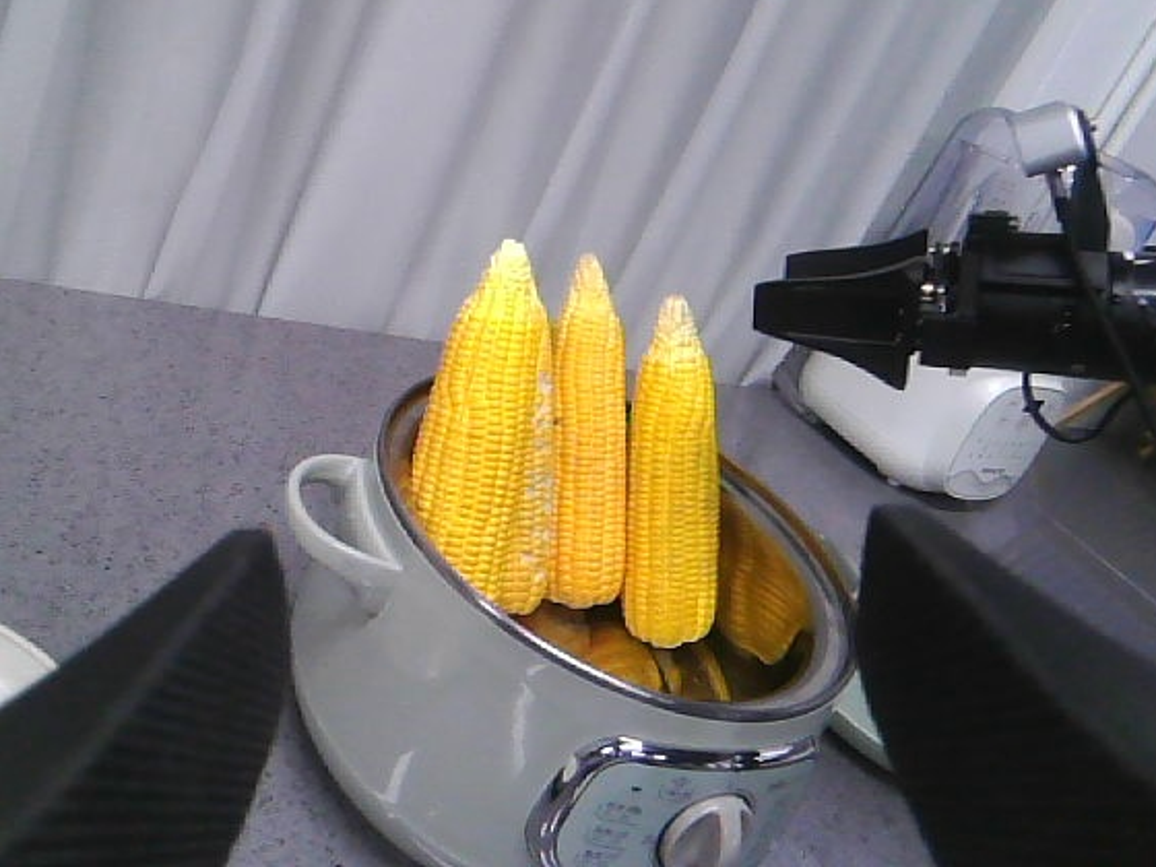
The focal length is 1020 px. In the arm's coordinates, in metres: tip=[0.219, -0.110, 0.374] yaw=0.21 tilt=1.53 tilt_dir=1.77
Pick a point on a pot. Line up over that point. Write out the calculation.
Pot: at (451, 704)
Going straight down, the gripper lands: below the picture
Error right in the picture ≈ 0.047 m
Error up in the picture ≈ 0.192 m
Picture right, in the arm's axes = (cos(yaw), sin(yaw)) = (cos(0.21), sin(0.21)) = (0.978, 0.208)
Picture up, in the arm's axes = (-sin(yaw), cos(yaw)) = (-0.208, 0.978)
Move = error right × picture right + error up × picture up = 0.047 × (0.978, 0.208) + 0.192 × (-0.208, 0.978) = (0.006, 0.198) m
New position = tip + move = (0.219, -0.110) + (0.006, 0.198) = (0.225, 0.088) m
Length of the move = √(0.006² + 0.198²) = 0.198 m
Lined up before moving (within 0.02 m)? 0.198 ≥ 0.02, so no
